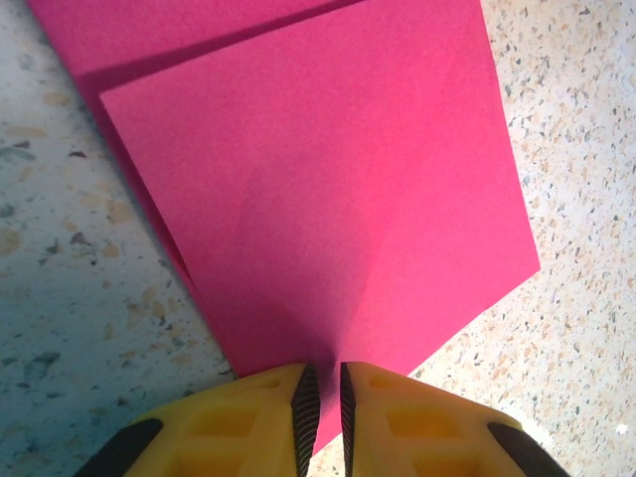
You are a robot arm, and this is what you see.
For the point at [581, 308] and the point at [327, 332], how much farther from the camera is the first?
=> My estimate is 5.6 cm.
For the point at [478, 205] and the point at [76, 217], how much farther from the camera is the first?
=> My estimate is 4.5 cm.
For the point at [613, 18] and the point at [288, 385], how much farther from the camera is the first?
=> My estimate is 5.1 cm.
Report the depth value at the point at [481, 167].
=> I'd estimate 10.8 cm.
The point at [76, 217] to the point at [613, 18], how far?
=> About 16.6 cm apart.
